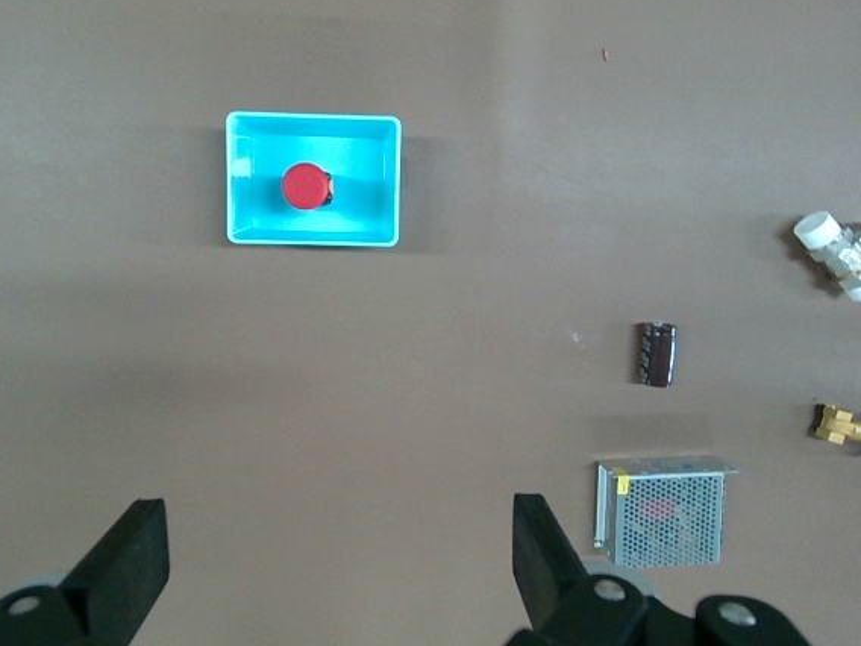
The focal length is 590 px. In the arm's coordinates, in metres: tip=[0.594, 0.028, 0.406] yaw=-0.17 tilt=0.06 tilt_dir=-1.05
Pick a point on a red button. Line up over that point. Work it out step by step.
Red button: pixel (306, 190)
Spot straight below the gripper: (354, 296)
Offset right in the image ≈ -0.036 m
Offset up in the image ≈ 0.100 m
Image right, in the arm's axes = (cos(yaw), sin(yaw)) = (cos(-0.17), sin(-0.17)) = (0.986, -0.169)
Image up, in the arm's axes = (-sin(yaw), cos(yaw)) = (0.169, 0.986)
Move = offset right × image right + offset up × image up = -0.036 × (0.986, -0.169) + 0.100 × (0.169, 0.986) = (-0.019, 0.105) m
Target = tip + move = (0.594, 0.028) + (-0.019, 0.105) = (0.575, 0.133) m
Length of the move = √((-0.019)² + 0.105²) = 0.107 m
Lined up already (within 0.02 m)? 0.107 ≥ 0.02, so no
